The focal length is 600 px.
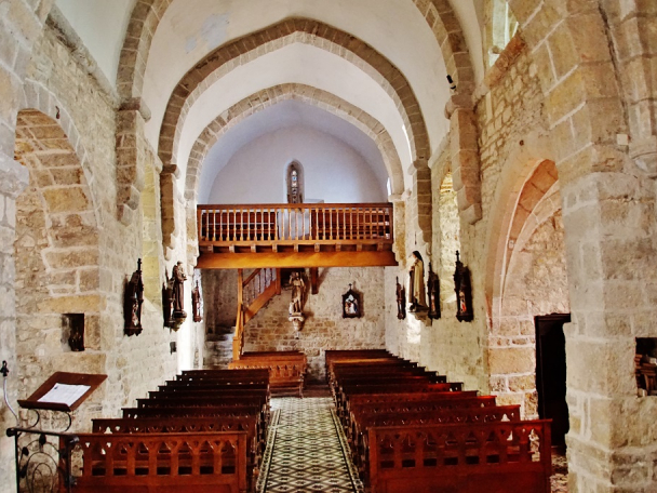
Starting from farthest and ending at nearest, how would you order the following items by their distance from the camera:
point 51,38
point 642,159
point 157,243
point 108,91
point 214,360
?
point 214,360, point 157,243, point 108,91, point 51,38, point 642,159

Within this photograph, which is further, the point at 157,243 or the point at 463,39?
the point at 157,243

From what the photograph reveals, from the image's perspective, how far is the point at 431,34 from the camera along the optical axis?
8734 mm

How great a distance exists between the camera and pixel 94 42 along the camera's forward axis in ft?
22.3

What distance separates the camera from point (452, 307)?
943 centimetres

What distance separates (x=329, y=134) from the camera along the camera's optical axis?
18282 millimetres

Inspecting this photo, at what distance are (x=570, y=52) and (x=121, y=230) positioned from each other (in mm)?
5694

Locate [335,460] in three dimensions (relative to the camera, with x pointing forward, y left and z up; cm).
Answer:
(770, -9, -275)

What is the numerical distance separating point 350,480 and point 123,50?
19.5 ft

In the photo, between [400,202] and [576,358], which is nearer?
[576,358]

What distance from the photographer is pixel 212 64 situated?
10.8 m

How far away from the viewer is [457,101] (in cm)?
802

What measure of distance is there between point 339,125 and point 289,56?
4.96 metres

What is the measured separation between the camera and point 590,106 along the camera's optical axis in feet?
13.9

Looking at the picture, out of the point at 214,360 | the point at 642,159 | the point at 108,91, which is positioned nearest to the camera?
the point at 642,159

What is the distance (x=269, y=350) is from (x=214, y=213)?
16.6 feet

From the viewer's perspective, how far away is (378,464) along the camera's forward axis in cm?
511

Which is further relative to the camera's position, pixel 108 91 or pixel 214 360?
pixel 214 360

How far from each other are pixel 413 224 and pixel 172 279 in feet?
15.9

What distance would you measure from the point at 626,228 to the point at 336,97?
415 inches

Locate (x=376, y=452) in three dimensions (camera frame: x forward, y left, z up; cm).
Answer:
(509, -41, -175)

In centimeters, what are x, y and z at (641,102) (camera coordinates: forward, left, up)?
(415, -218, 100)

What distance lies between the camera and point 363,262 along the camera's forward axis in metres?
14.0
